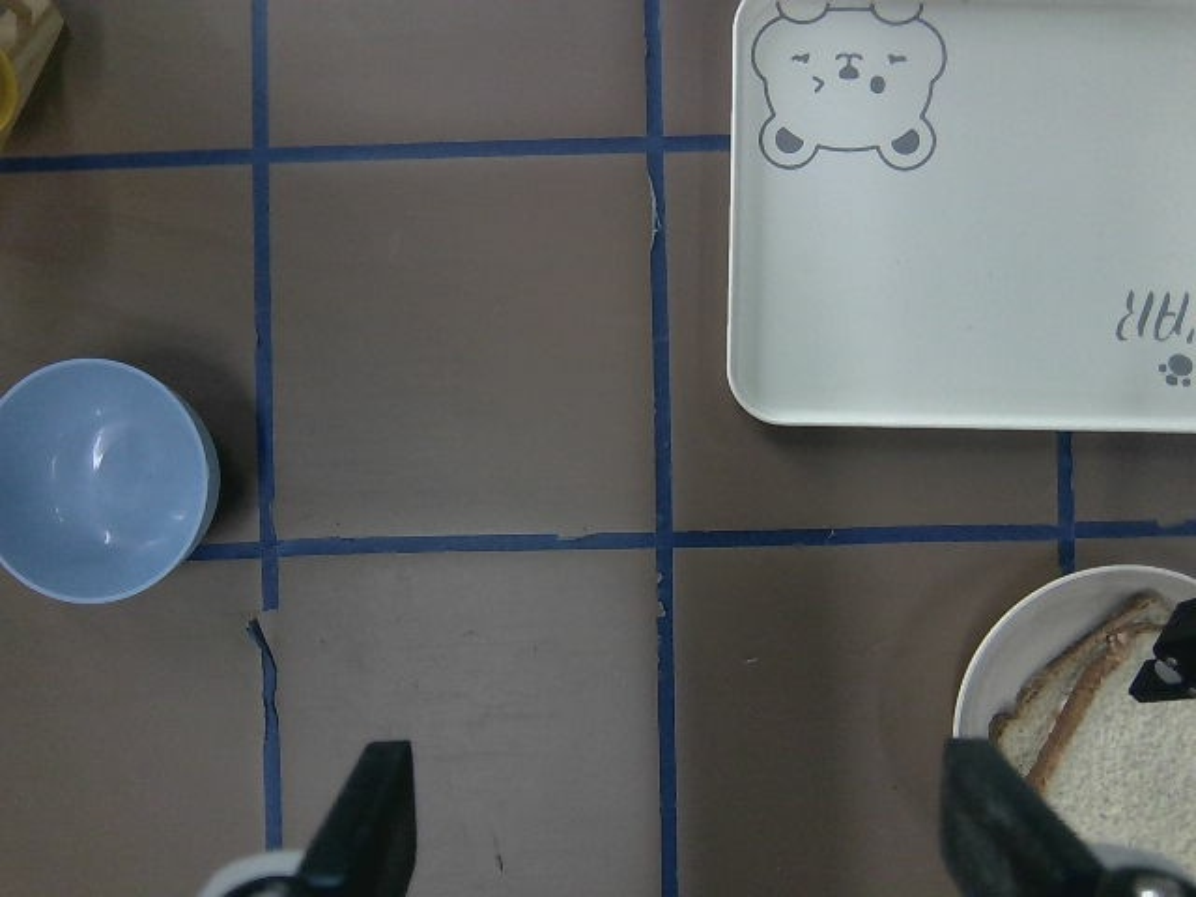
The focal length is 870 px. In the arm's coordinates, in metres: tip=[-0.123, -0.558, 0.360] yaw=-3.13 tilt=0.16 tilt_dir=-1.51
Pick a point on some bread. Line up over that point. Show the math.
Bread: at (1110, 757)
Where the gripper would land: (635, 573)
Offset right in the image ~ 0.258 m
Offset up in the image ~ -0.103 m
Image right, in the arm's axes = (cos(yaw), sin(yaw)) = (cos(-3.13), sin(-3.13)) = (-1.000, -0.012)
Image up, in the arm's axes = (-sin(yaw), cos(yaw)) = (0.012, -1.000)
Move = offset right * image right + offset up * image up = 0.258 * (-1.000, -0.012) + (-0.103) * (0.012, -1.000) = (-0.259, 0.100) m
Goal = tip + move = (-0.123, -0.558) + (-0.259, 0.100) = (-0.382, -0.458) m
Length of the move = sqrt((-0.259)**2 + 0.100**2) = 0.278 m
Lined up before the move (within 0.02 m)? 0.278 >= 0.02, so no
